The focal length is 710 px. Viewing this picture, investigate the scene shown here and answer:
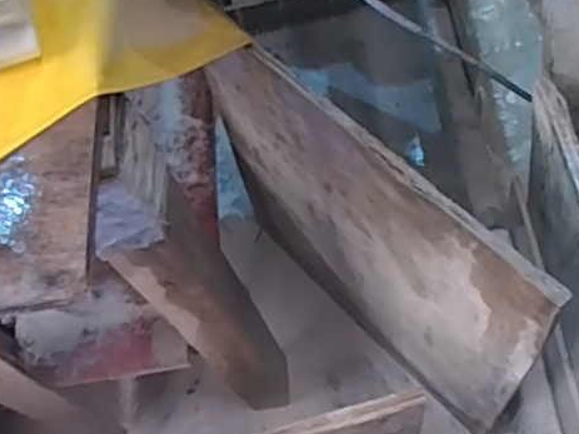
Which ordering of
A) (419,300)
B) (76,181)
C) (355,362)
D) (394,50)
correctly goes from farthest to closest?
(394,50) > (355,362) > (419,300) > (76,181)

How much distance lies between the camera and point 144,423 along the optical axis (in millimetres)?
1226

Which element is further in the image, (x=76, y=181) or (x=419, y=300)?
(x=419, y=300)

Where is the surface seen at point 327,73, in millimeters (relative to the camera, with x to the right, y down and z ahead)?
(82, -309, 1509)

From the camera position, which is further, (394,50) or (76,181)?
(394,50)

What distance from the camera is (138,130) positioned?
23.93 inches

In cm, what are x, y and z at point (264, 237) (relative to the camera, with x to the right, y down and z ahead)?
(-4.6, 3.9, 138.9)

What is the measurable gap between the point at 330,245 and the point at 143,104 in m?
0.38

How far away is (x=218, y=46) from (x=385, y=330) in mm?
570

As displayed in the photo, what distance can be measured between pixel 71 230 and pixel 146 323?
19.04 inches

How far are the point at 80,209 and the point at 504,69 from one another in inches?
45.44

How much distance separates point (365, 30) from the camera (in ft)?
5.21

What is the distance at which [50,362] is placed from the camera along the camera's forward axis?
0.97 meters

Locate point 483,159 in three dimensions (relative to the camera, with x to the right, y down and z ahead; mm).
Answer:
(338, -100, 1198)

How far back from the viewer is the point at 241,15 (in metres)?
1.59

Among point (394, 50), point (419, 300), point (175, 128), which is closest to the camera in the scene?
point (419, 300)

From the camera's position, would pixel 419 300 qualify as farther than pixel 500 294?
Yes

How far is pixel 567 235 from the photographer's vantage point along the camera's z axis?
738 mm

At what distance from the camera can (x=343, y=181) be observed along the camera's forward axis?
0.82m

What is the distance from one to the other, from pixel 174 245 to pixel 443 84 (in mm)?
744

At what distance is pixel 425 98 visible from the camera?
146.9 centimetres

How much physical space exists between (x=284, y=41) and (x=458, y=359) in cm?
91.4

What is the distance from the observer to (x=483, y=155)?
1.20 metres
